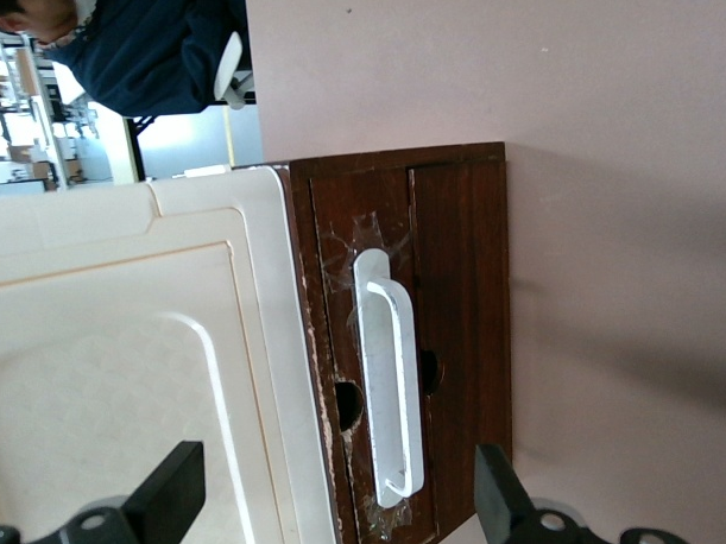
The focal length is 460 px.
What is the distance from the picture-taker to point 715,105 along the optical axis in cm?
27.3

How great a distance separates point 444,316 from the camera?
376 mm

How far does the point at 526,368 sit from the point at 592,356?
7.1 centimetres

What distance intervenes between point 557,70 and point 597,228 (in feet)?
0.402

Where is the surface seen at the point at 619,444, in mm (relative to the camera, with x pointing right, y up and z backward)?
(214, -144, -375)

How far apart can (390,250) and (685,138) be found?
20.2 cm

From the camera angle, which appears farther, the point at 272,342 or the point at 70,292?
the point at 272,342

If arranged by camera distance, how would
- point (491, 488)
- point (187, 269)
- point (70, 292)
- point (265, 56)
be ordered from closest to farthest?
1. point (491, 488)
2. point (70, 292)
3. point (187, 269)
4. point (265, 56)

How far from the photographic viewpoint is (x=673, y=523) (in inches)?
13.92

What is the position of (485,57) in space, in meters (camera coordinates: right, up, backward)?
(0.104, 0.182, -0.391)

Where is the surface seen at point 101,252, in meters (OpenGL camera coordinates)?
(-0.133, 0.010, -0.236)

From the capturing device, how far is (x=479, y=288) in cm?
39.6

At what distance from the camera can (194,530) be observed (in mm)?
286

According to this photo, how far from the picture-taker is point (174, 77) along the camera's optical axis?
120.9 centimetres

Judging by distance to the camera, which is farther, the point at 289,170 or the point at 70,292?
the point at 289,170

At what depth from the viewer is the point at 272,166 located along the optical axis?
292 mm

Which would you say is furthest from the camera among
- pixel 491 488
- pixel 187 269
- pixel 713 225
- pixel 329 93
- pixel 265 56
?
pixel 265 56

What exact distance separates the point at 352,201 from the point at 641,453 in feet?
1.000

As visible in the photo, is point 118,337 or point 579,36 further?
point 579,36

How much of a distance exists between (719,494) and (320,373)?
299 millimetres

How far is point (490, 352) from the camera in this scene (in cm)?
42.0

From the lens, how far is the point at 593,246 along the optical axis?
353mm

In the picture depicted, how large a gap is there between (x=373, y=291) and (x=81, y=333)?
0.174m
